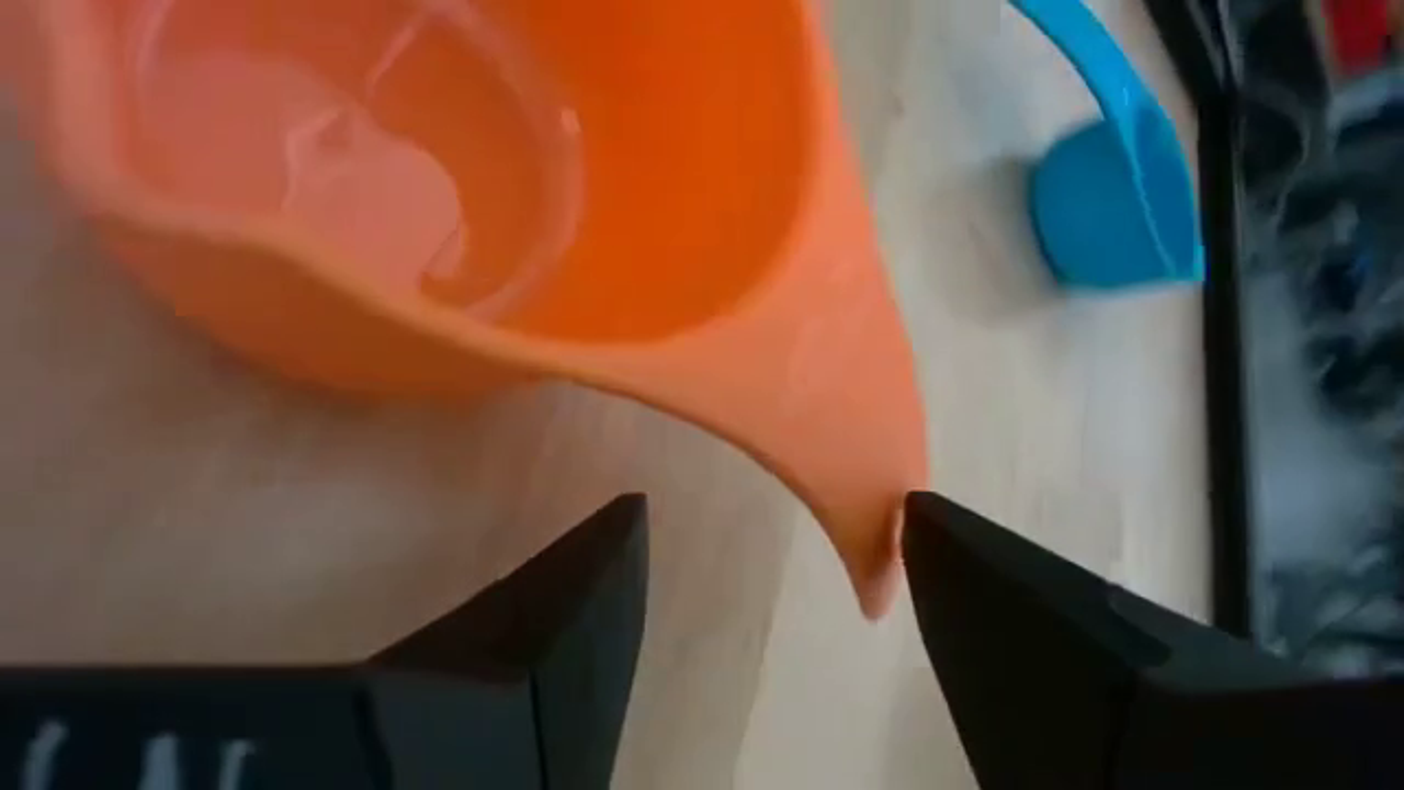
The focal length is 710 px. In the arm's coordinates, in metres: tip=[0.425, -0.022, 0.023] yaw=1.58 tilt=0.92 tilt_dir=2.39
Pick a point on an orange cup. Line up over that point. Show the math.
Orange cup: pixel (461, 198)
Where the gripper would land: (773, 521)
Error right in the picture ≈ -0.043 m
Error up in the picture ≈ 0.049 m
Picture right, in the arm's axes = (cos(yaw), sin(yaw)) = (cos(1.58), sin(1.58)) = (-0.009, 1.000)
Picture up, in the arm's axes = (-sin(yaw), cos(yaw)) = (-1.000, -0.009)
Move = error right × picture right + error up × picture up = -0.043 × (-0.009, 1.000) + 0.049 × (-1.000, -0.009) = (-0.049, -0.043) m
Target = tip + move = (0.425, -0.022) + (-0.049, -0.043) = (0.376, -0.065) m
Length of the move = √((-0.049)² + (-0.043)²) = 0.065 m
Lined up before moving (within 0.02 m)? 0.065 ≥ 0.02, so no
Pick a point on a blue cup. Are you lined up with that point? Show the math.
Blue cup: pixel (1113, 187)
Where the gripper would land: (773, 521)
Error right in the picture ≈ 0.167 m
Error up in the picture ≈ 0.122 m
Picture right, in the arm's axes = (cos(yaw), sin(yaw)) = (cos(1.58), sin(1.58)) = (-0.009, 1.000)
Picture up, in the arm's axes = (-sin(yaw), cos(yaw)) = (-1.000, -0.009)
Move = error right × picture right + error up × picture up = 0.167 × (-0.009, 1.000) + 0.122 × (-1.000, -0.009) = (-0.124, 0.166) m
Target = tip + move = (0.425, -0.022) + (-0.124, 0.166) = (0.301, 0.144) m
Length of the move = √((-0.124)² + 0.166²) = 0.207 m
Lined up (within 0.02 m)? 0.207 ≥ 0.02, so no
